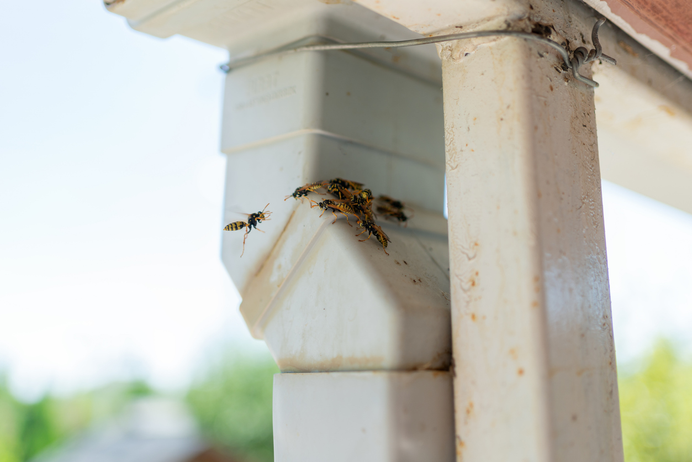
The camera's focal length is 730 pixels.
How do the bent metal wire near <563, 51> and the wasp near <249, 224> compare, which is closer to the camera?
bent metal wire
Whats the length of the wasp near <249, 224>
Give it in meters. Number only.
0.021
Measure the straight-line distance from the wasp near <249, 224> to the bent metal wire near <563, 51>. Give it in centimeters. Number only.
13.6
